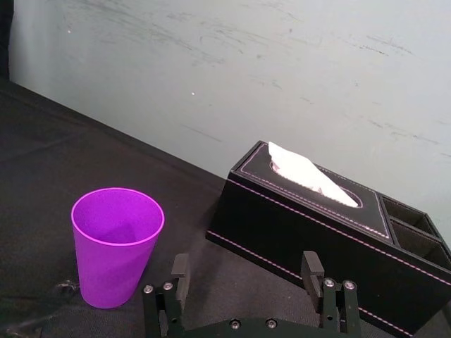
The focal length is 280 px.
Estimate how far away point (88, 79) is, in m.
0.790
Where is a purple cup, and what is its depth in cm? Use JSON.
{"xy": [118, 222], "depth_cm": 24.2}
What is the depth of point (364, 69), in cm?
55.6
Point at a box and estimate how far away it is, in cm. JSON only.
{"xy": [382, 244], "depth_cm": 25.6}
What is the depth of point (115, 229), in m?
0.246
